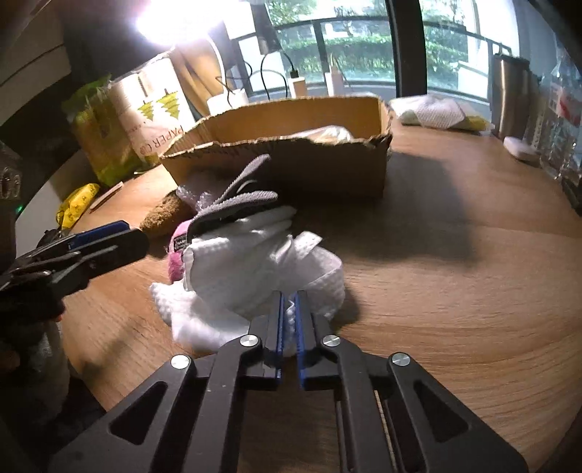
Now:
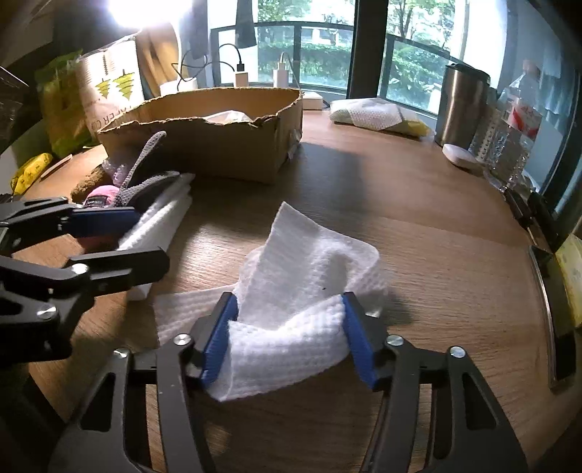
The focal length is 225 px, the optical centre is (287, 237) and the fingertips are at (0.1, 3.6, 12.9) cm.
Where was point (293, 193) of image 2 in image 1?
[401, 207]
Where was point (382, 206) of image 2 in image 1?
[478, 214]
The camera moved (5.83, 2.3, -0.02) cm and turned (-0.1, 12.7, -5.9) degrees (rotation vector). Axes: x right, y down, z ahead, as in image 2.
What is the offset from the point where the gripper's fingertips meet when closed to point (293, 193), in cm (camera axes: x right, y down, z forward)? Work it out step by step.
In image 1: (401, 207)
Lens distortion: too large to triangulate
Estimated depth ~ 20.0 cm
Right of the camera = (x - centre x) * depth / focal length = (293 - 287) * 20.0 / 225 = 0.5 cm
Down from the camera = (y - centre y) * depth / focal length = (193 - 237) * 20.0 / 225 = -3.9 cm
From the fingertips = (right, down, depth) - fingertips = (0.5, -3.9, 20.0) - (0.1, 3.6, 12.9) = (0.4, -7.5, 7.1) cm
Would closing now pinch that exact spot? no
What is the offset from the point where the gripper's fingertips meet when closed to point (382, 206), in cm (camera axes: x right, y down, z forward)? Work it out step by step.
In image 1: (478, 214)
Lens distortion: noticeable, but triangulation still works here
Corrected for the turn = (478, 214) rotated by (0.1, -12.7, 5.9) degrees = (406, 232)
Parallax in y = 232 - 206 = 26 px
Pixels from centre = 232 - 237 = -5 px
Depth = (focal length * move down - pixels from centre * move ahead) / parallax = (225 * 2.3 - (-5) * (-0.02)) / 26 = (517.5 - 0.1) / 26 = 517.4 / 26 = 19.9 cm
Right of the camera ~ 9.0 cm
Down from the camera ~ -3.0 cm
From the fingertips = (right, down, depth) - fingertips = (9.0, -3.0, 19.9) - (0.1, 3.6, 12.9) = (8.9, -6.6, 7.0) cm
Would closing now pinch that exact spot? no
